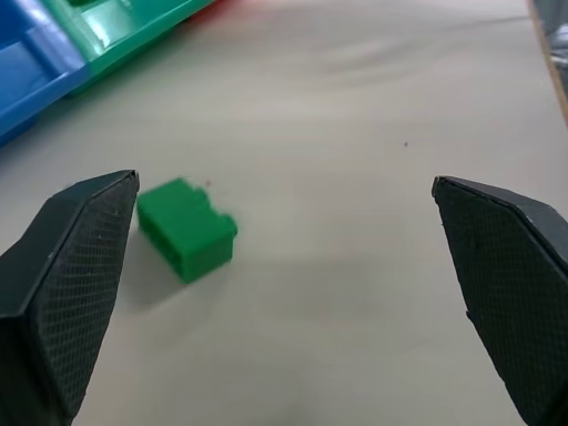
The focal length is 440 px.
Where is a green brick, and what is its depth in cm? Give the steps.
Pixel: (194, 236)
Edges: (156, 187), (220, 266)
Span in pixels = √((220 − 156)² + (266 − 187)²) = 102 px
Real span ≈ 3.4 cm
Depth = focal length × real span ÷ span in pixels = 440 × 3.4 ÷ 102 = 14.7 cm
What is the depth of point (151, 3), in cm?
23.1
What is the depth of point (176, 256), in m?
0.133
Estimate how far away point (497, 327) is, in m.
0.076
